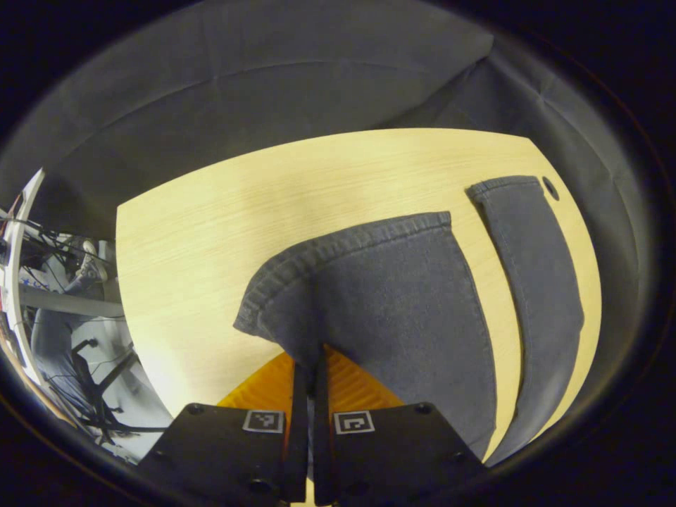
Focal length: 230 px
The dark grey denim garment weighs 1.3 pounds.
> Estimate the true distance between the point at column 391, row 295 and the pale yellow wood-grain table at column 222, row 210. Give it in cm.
A string stretched from the point at column 391, row 295 to the pale yellow wood-grain table at column 222, row 210 would measure 16.8 cm.
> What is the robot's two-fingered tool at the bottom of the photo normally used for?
gripping and moving objects
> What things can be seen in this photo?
dark grey denim garment, table, gripper, cables, grey backdrop
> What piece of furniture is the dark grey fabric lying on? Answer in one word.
table
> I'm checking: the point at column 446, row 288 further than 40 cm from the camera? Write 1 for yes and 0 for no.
0
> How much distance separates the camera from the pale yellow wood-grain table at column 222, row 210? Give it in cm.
The camera sees the pale yellow wood-grain table at column 222, row 210 at a depth of 17.6 cm.
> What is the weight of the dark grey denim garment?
1.3 pounds
